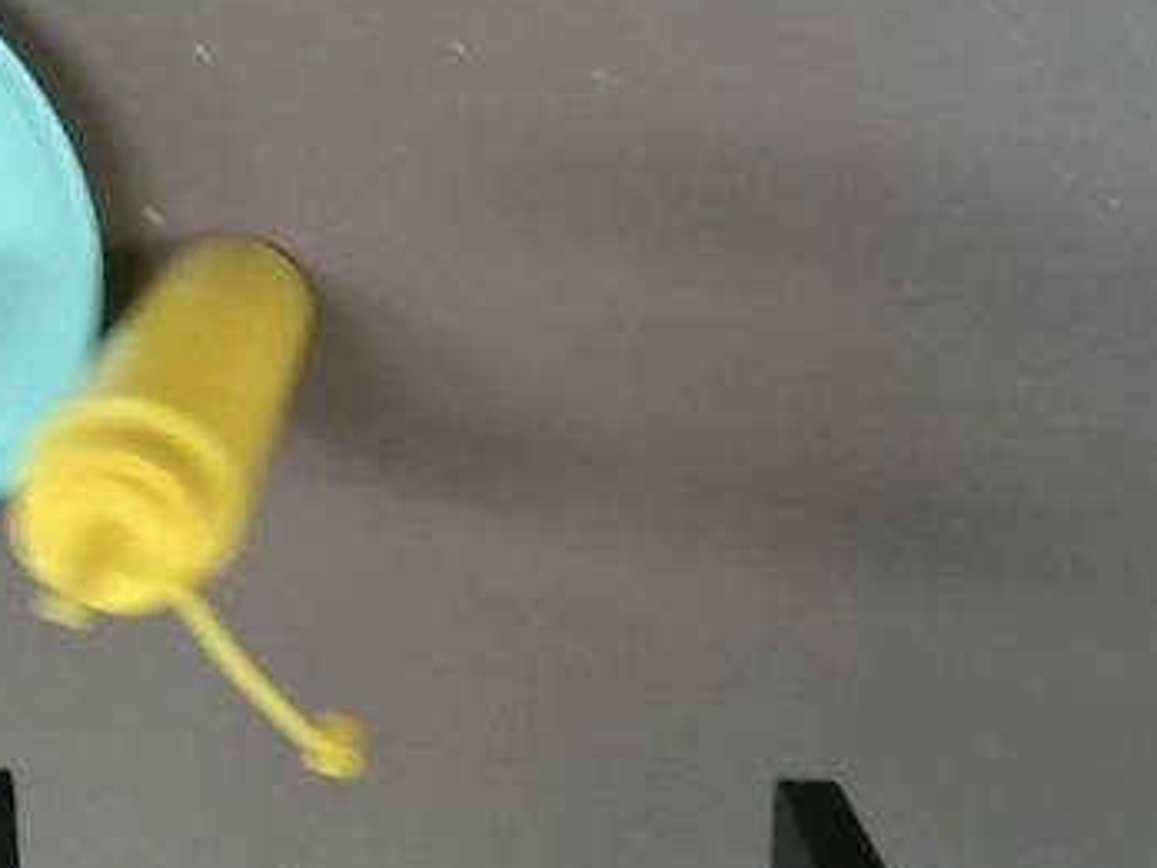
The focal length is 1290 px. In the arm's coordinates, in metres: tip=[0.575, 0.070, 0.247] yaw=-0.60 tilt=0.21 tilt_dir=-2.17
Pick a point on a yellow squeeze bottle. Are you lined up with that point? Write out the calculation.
Yellow squeeze bottle: pixel (141, 473)
Where the gripper would land: (448, 270)
Error right in the image ≈ -0.060 m
Error up in the image ≈ 0.000 m
Image right, in the arm's axes = (cos(yaw), sin(yaw)) = (cos(-0.60), sin(-0.60)) = (0.825, -0.565)
Image up, in the arm's axes = (-sin(yaw), cos(yaw)) = (0.565, 0.825)
Move = error right × image right + error up × image up = -0.060 × (0.825, -0.565) + 0.000 × (0.565, 0.825) = (-0.049, 0.034) m
Target = tip + move = (0.575, 0.070) + (-0.049, 0.034) = (0.526, 0.104) m
Length of the move = √((-0.049)² + 0.034²) = 0.060 m
Lined up (within 0.02 m)? 0.060 ≥ 0.02, so no
